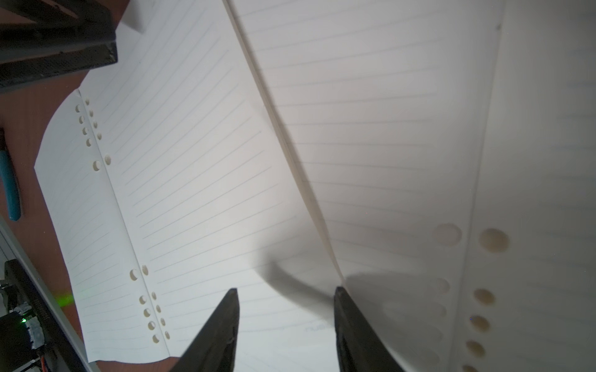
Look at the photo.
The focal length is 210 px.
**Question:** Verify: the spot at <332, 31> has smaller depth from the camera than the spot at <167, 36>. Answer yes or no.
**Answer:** Yes

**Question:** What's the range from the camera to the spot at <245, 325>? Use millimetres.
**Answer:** 125 mm

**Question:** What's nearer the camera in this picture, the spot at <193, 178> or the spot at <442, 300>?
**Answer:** The spot at <442, 300>

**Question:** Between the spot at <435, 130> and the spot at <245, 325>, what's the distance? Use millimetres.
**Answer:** 135 mm

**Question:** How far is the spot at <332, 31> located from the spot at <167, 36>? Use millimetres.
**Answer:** 95 mm

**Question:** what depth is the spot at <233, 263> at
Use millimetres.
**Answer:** 121 mm

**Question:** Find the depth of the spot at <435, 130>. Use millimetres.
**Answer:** 73 mm

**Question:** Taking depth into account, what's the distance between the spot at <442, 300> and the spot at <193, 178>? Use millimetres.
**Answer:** 132 mm

